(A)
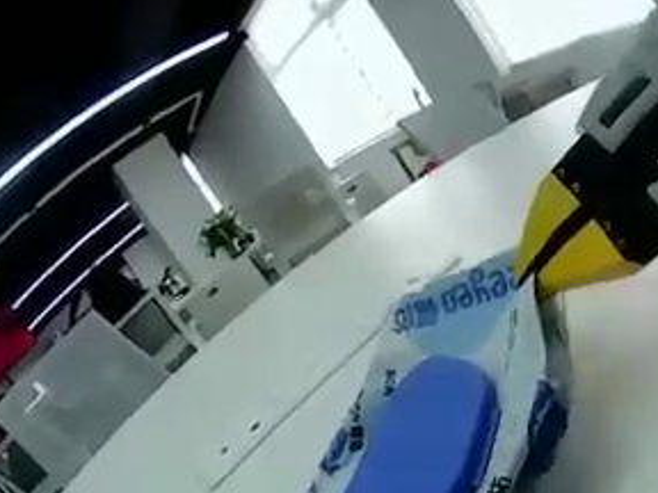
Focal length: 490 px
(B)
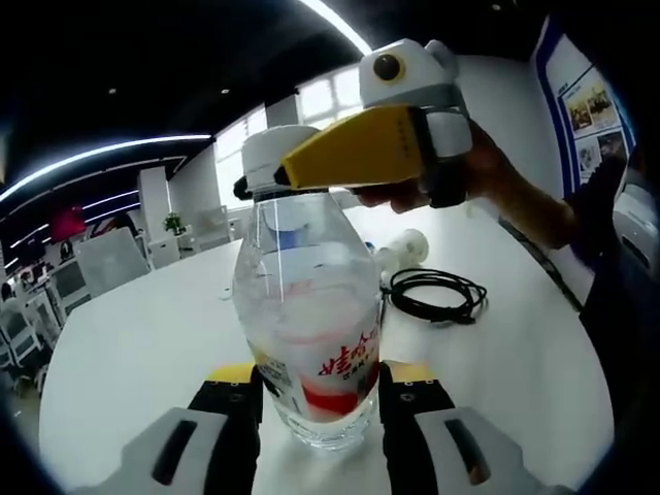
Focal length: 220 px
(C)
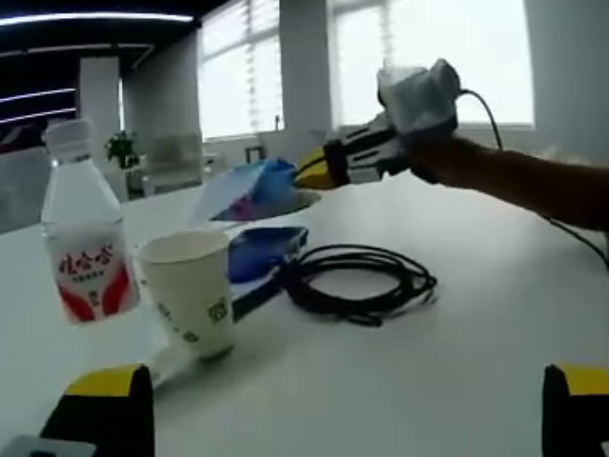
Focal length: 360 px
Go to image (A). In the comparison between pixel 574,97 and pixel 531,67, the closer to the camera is pixel 574,97.
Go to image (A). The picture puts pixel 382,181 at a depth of 3.91 meters.
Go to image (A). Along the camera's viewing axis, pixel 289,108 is 4.77 meters out.
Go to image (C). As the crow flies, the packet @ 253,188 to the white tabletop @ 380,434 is 0.27 meters.
